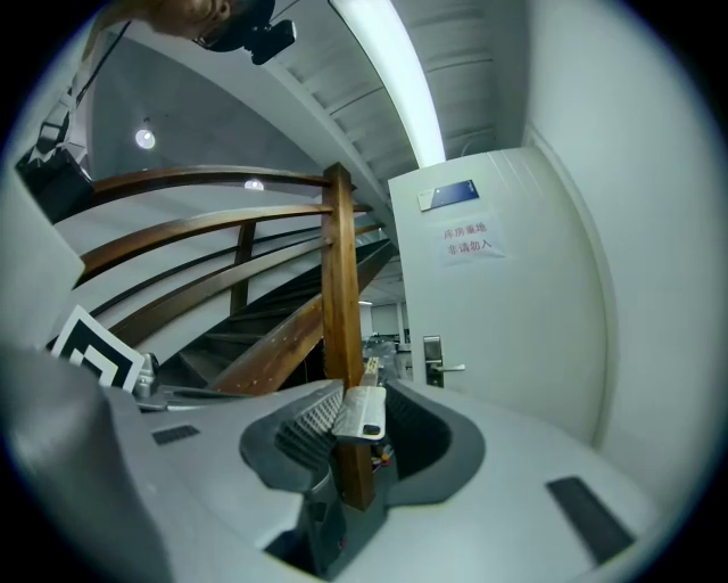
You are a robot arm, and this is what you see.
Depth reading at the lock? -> 0.637 m
